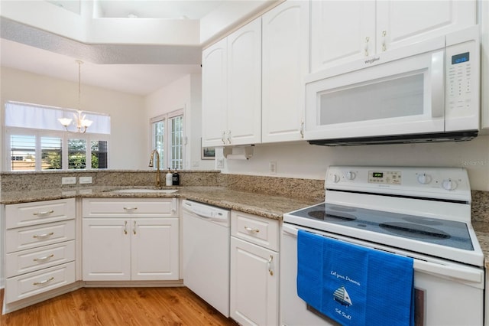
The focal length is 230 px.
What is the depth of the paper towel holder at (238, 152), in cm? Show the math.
Edge pixels: (222, 153), (253, 151)
True size ≈ 29.5 cm
Apparent size = √((253 − 222)² + (153 − 151)²) = 31 px
Distance = focal length × true size / apparent size = 230 × 29.5 / 31 = 218.9 cm
